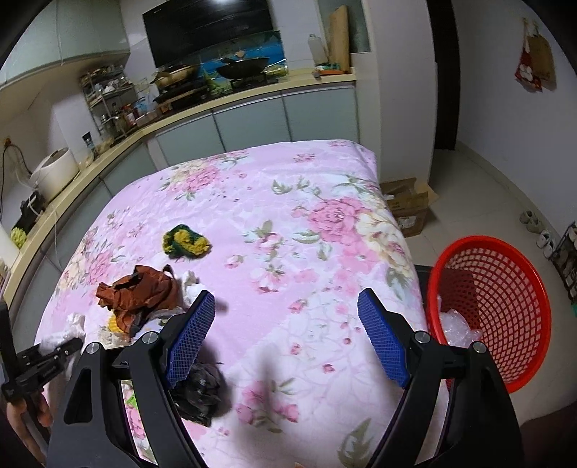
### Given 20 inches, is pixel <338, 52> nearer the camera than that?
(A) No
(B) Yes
A

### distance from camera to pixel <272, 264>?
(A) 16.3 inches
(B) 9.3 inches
B

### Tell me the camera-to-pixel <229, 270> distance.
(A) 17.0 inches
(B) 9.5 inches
B

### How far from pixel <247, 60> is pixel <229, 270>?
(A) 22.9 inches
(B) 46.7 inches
B

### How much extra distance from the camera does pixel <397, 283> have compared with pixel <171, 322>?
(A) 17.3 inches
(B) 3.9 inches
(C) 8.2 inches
B

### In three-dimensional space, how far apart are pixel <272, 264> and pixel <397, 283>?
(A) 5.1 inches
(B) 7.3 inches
A

